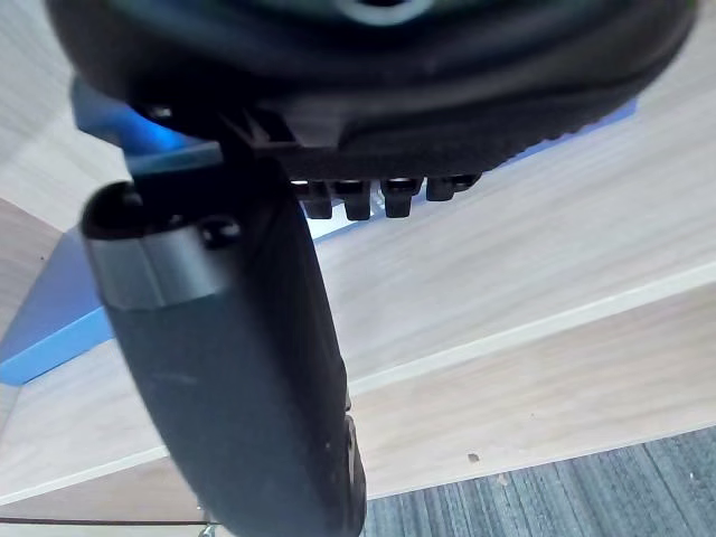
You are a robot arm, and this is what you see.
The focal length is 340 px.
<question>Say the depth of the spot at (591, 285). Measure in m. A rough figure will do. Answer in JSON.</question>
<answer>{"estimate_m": 0.15}</answer>
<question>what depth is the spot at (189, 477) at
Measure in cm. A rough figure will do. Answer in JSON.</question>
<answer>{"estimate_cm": 6}</answer>
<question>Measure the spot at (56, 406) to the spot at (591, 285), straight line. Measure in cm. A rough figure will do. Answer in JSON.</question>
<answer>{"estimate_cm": 40}</answer>
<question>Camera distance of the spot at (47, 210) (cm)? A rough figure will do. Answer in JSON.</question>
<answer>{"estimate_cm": 44}</answer>
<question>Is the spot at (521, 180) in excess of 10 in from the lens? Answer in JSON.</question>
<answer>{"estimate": false}</answer>
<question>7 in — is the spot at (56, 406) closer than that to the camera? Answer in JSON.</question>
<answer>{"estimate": false}</answer>
